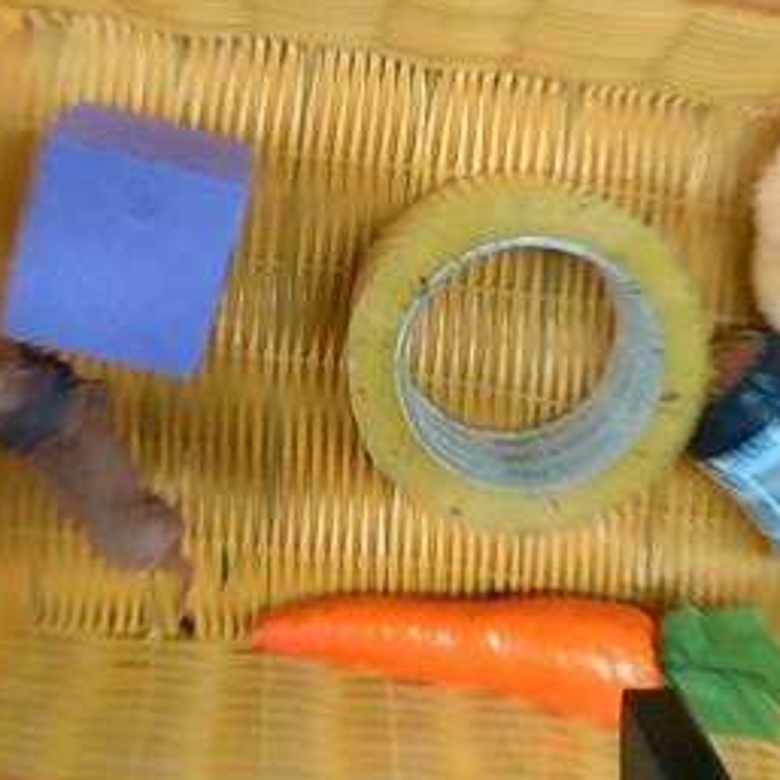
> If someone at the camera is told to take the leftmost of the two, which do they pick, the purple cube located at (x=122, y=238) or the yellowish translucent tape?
the purple cube
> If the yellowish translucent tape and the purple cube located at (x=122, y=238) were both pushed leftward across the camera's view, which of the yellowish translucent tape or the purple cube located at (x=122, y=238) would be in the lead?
the purple cube
